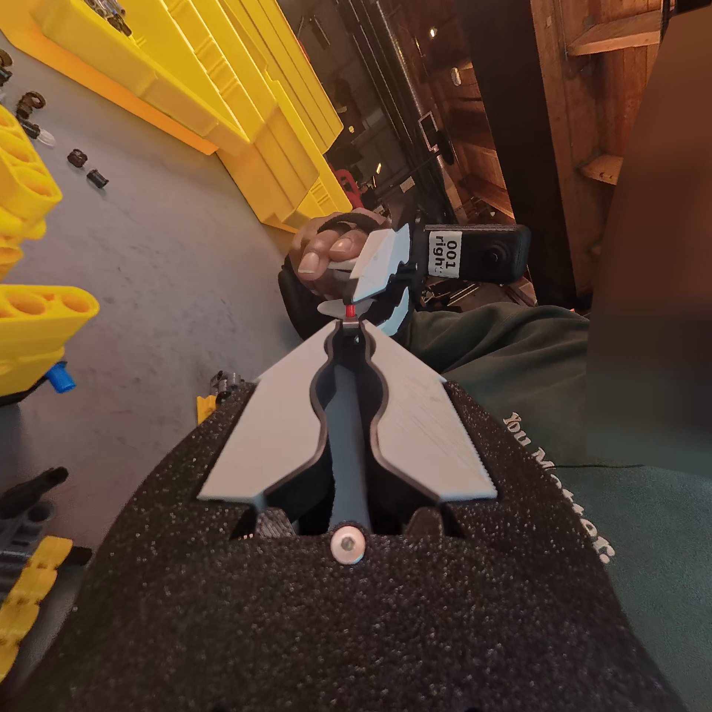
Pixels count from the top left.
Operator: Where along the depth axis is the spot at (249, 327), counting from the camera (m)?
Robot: 0.251
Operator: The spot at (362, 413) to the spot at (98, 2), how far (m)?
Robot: 0.487
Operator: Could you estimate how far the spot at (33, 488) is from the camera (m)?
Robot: 0.079
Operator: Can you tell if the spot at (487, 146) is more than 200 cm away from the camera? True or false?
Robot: True.
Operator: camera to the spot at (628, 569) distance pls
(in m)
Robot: 0.197
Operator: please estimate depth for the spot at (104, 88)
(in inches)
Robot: 8.9
